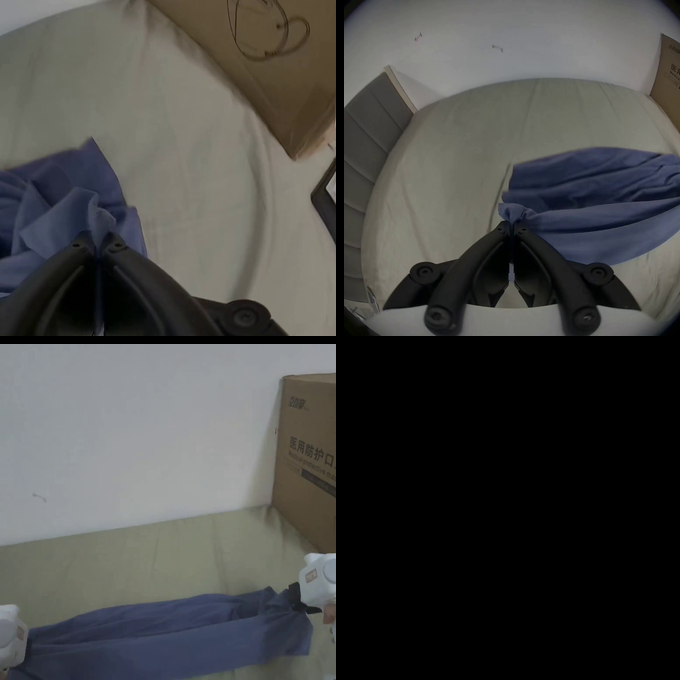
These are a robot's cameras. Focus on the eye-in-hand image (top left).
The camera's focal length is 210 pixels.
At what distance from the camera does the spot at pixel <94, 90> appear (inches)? Somewhere near 10.7 inches.
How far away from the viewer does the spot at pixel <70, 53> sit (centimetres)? Roughly 30.9 centimetres.
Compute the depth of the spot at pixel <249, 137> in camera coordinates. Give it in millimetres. Depth: 262 millimetres.
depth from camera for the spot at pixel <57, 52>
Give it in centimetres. 31.1 centimetres or so.
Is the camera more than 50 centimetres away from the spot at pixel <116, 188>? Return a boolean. False
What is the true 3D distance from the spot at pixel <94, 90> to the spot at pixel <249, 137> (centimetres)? Just about 22.2 centimetres.
